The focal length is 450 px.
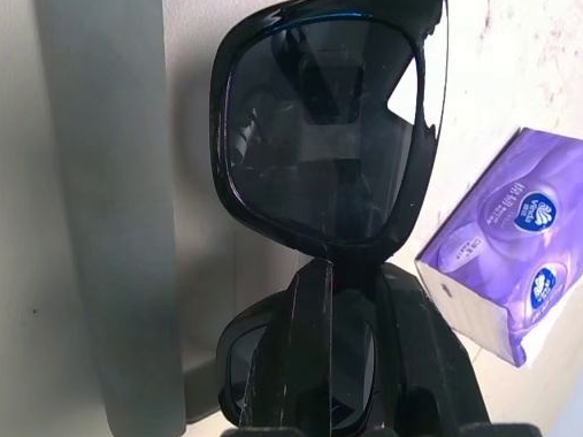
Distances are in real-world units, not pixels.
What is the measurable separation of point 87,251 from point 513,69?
0.25 metres

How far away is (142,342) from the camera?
0.13 meters

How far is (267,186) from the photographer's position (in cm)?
11.4

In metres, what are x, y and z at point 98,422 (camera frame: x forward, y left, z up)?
(0.161, 0.069, -0.073)

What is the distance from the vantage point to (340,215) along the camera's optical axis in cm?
11.7

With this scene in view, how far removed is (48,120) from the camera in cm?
11.7

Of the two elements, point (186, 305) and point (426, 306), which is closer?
point (426, 306)

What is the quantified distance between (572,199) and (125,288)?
0.24 metres

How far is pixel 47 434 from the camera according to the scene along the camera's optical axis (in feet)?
0.49

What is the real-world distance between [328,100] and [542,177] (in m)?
0.20

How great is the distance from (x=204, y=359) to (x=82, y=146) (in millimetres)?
102

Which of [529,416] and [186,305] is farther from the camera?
[529,416]

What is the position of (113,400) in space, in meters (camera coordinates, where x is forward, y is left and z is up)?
(0.146, 0.058, -0.059)

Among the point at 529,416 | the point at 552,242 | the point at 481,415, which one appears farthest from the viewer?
the point at 529,416

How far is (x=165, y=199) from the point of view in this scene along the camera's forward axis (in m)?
0.12

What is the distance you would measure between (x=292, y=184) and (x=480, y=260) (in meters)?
0.17

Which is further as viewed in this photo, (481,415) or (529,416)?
(529,416)

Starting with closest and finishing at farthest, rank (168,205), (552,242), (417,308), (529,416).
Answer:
(417,308)
(168,205)
(552,242)
(529,416)

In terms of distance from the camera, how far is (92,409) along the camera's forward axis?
15.7cm

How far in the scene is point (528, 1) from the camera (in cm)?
24.6

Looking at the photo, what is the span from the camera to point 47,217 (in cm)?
12.5

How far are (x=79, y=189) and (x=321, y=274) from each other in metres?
0.07

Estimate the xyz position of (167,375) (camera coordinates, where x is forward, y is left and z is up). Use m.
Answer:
(0.142, 0.039, -0.049)
